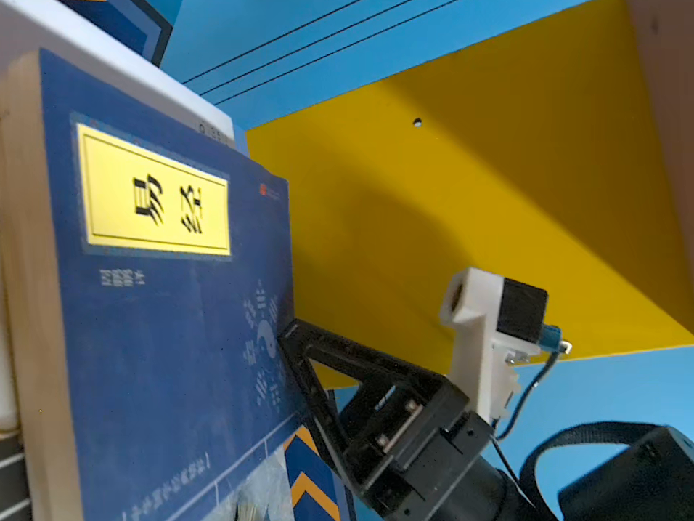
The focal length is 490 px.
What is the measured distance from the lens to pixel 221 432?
6.81 inches

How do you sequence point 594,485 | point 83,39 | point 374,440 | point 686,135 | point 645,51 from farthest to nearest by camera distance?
point 645,51, point 686,135, point 594,485, point 374,440, point 83,39

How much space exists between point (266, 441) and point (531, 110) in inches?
10.30

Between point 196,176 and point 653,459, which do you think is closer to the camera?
point 196,176

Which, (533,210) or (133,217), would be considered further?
(533,210)

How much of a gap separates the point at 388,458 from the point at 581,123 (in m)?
0.23

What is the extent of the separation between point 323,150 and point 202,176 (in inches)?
7.98

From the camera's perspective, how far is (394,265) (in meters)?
0.37

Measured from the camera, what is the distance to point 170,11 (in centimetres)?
43.4

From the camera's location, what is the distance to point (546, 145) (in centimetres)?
35.3

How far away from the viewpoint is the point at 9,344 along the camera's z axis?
0.11 metres

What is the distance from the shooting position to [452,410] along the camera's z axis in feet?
0.78

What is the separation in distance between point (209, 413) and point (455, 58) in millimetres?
289

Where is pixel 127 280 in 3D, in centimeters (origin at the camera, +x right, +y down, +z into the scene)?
(-6.3, 0.5, 13.1)

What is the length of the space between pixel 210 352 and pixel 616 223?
10.66 inches

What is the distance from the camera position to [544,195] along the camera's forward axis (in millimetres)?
352

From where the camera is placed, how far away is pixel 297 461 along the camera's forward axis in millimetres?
770

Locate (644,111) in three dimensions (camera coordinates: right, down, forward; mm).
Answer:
(166, -80, 344)

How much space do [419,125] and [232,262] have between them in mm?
210

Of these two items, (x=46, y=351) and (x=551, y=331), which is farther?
(x=551, y=331)

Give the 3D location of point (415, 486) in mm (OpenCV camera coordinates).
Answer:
(29, 96, 231)

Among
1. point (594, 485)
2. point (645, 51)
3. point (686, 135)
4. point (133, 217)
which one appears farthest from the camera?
point (645, 51)

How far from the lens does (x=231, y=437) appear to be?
18.2cm
